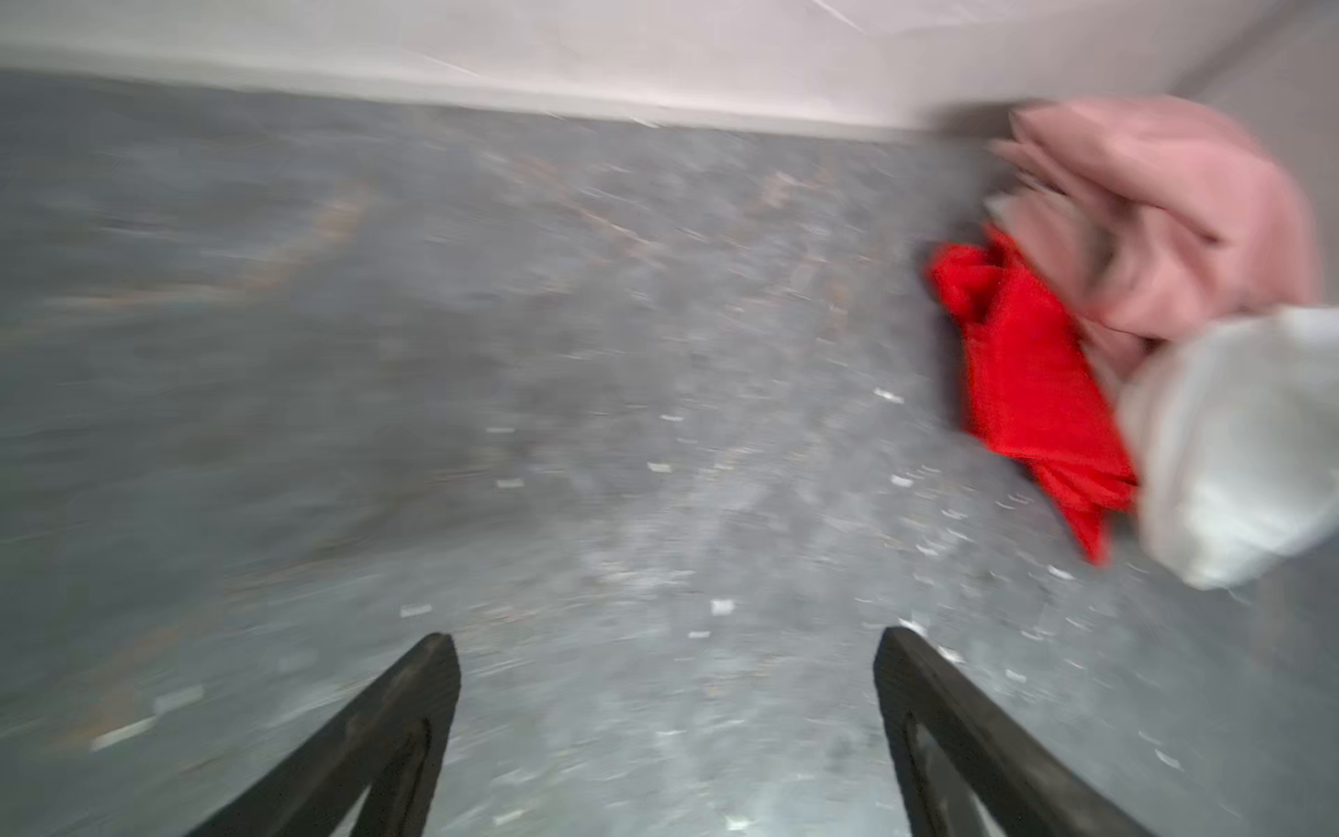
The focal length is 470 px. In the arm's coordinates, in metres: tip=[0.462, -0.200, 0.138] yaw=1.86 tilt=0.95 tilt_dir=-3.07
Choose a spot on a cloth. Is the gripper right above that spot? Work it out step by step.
Cloth: at (1029, 376)
Spot straight below the gripper: (582, 656)
Offset right in the picture: about 0.267 m
Offset up in the picture: about 0.145 m
Picture right, in the arm's axes = (cos(yaw), sin(yaw)) = (cos(1.86), sin(1.86)) = (-0.285, 0.958)
Picture up, in the arm's axes = (-sin(yaw), cos(yaw)) = (-0.958, -0.285)
Move = offset right * picture right + offset up * picture up = 0.267 * (-0.285, 0.958) + 0.145 * (-0.958, -0.285) = (-0.215, 0.214) m
New position = tip + move = (0.462, -0.200) + (-0.215, 0.214) = (0.247, 0.014) m
Length of the move = sqrt((-0.215)^2 + 0.214^2) = 0.303 m
Lined up (within 0.02 m)? 0.303 >= 0.02, so no
